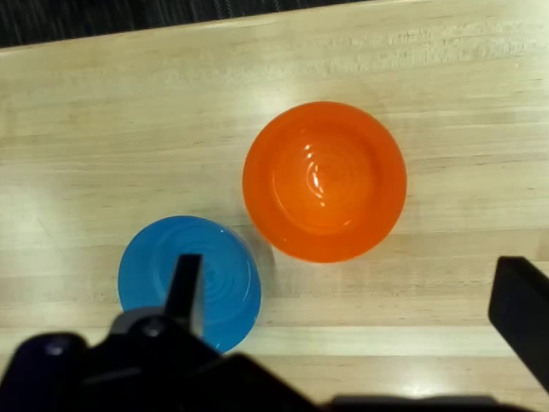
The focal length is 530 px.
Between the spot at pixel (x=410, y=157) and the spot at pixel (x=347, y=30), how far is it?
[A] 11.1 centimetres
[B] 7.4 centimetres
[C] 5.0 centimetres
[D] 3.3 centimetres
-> [A]
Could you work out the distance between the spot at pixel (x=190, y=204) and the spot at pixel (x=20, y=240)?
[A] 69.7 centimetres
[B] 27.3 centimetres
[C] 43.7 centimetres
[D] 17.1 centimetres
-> [D]
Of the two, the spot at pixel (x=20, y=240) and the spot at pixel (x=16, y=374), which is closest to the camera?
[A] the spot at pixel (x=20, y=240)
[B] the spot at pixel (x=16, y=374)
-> [B]
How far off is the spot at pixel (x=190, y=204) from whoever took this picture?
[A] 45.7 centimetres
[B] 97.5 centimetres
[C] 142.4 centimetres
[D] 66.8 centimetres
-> [A]
